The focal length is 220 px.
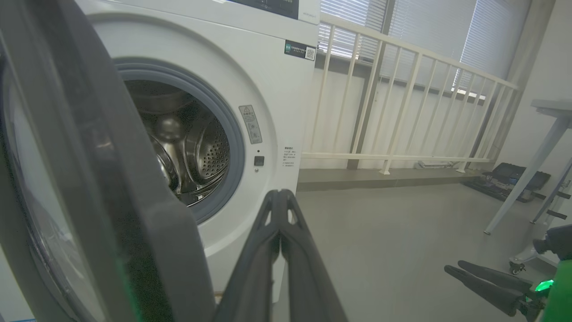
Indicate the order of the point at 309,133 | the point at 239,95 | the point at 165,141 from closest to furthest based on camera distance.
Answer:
1. the point at 239,95
2. the point at 165,141
3. the point at 309,133

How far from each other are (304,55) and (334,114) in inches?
43.11

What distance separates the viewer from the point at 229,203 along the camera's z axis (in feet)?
1.563

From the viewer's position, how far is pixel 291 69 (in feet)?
1.373

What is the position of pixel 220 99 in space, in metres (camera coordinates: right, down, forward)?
(-0.120, -0.108, 0.406)

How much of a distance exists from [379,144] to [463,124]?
0.769 meters

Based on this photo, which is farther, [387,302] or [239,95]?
[387,302]

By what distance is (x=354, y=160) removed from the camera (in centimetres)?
173.4

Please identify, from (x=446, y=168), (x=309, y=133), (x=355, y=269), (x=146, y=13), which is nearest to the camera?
(x=146, y=13)

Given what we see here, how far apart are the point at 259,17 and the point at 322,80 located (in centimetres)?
100.3

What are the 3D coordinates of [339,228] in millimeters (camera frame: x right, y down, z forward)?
(258, 342, 1067)

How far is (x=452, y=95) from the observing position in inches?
62.53

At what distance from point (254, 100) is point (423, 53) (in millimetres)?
1420

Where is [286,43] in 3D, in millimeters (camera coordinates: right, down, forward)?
(0, -210, 400)

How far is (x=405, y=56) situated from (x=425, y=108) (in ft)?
1.370

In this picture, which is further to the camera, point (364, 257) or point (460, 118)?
point (460, 118)

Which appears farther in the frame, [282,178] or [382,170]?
[382,170]

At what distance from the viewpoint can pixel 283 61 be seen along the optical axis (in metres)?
0.408

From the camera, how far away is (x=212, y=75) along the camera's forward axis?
38.3 centimetres

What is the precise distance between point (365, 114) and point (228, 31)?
1.284 metres

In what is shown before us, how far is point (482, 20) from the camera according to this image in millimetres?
1521

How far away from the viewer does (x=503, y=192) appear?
5.577ft

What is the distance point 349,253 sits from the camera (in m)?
0.904
